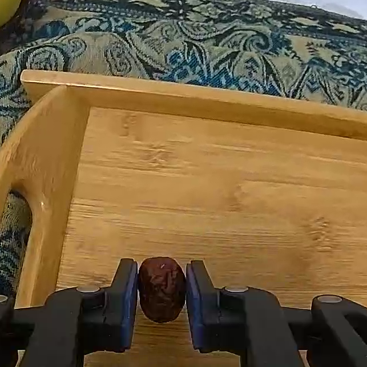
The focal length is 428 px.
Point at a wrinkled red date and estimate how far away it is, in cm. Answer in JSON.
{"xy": [161, 288], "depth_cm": 14.1}
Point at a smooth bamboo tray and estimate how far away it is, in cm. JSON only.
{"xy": [280, 172], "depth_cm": 24.0}
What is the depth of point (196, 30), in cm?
32.8
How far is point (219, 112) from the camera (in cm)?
25.5
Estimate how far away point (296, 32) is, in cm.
38.1
